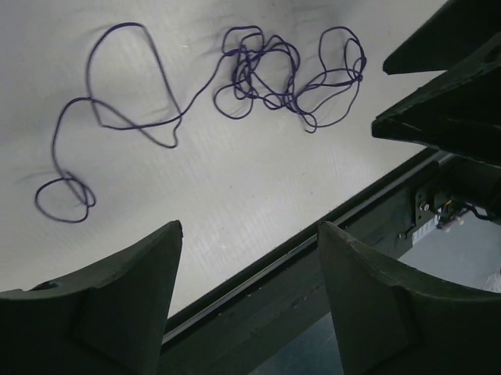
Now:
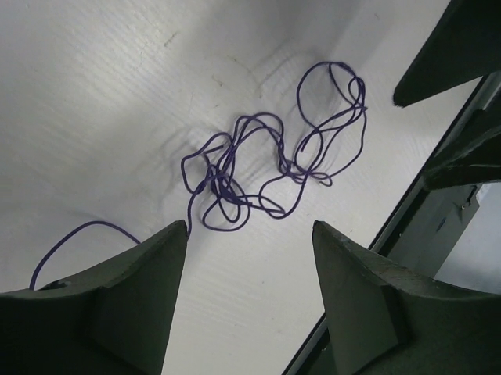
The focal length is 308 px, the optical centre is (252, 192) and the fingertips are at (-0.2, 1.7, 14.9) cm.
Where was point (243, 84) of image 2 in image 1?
[286, 16]
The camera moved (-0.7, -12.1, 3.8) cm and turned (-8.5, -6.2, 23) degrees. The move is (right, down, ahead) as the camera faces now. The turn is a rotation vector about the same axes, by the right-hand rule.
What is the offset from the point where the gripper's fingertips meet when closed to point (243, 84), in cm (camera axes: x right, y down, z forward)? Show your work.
Same point in image 1: (286, 16)
Lens distortion: small
Without the rotation = (286, 16) rotated by (8.5, 6.2, -23) degrees = (235, -57)
Disparity in y = -57 - 84 = -141 px
Pixels from centre = -57 - 192 = -249 px
Depth = (focal length · move down - pixels from centre · move ahead) / disparity = (308 · (-12.1) - (-249) · 3.8) / (-141) = (-3726.8 - (-946.2)) / (-141) = -2780.6 / (-141) = 19.7 cm
Right of the camera = (x - centre x) · depth / focal length = (243 - 252) · 19.7 / 308 = -0.6 cm
Down from the camera = (y - centre y) · depth / focal length = (84 - 192) · 19.7 / 308 = -6.9 cm
From the fingertips = (right, down, depth) - fingertips = (-0.6, -6.9, 19.7) - (-0.2, 1.7, 14.9) = (-0.4, -8.6, 4.8) cm
Between the fingers? no
